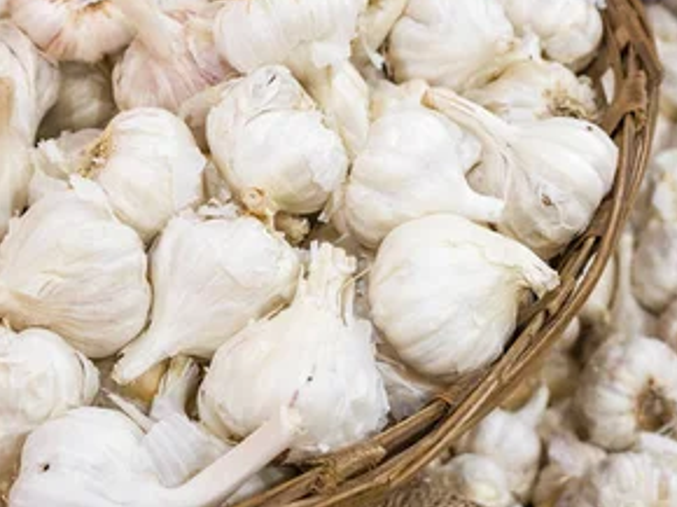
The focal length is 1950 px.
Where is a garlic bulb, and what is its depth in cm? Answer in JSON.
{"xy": [122, 482], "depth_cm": 56.1}
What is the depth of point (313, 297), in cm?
59.9
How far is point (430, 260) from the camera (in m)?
0.61
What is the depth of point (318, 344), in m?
0.59
